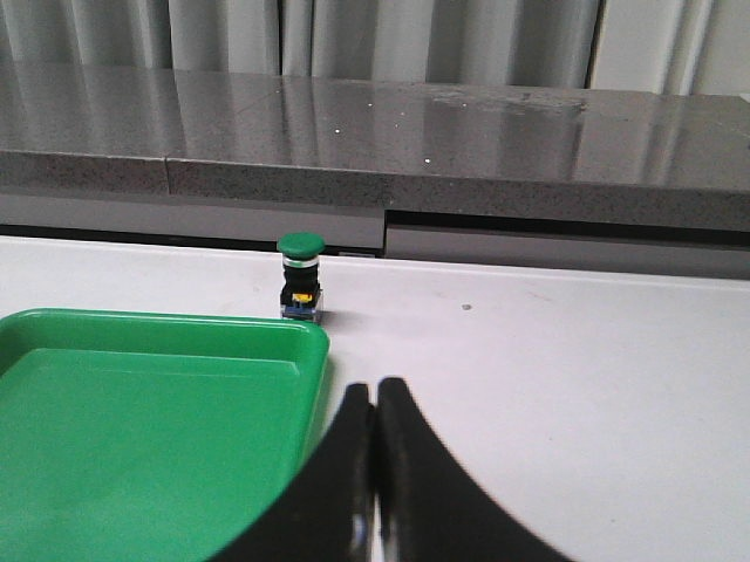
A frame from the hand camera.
How far is the green button at (301, 276) from the end of the gripper fingers? Reply in plain English. Distance from the fingertips to the green button at (301, 276): 352 millimetres.
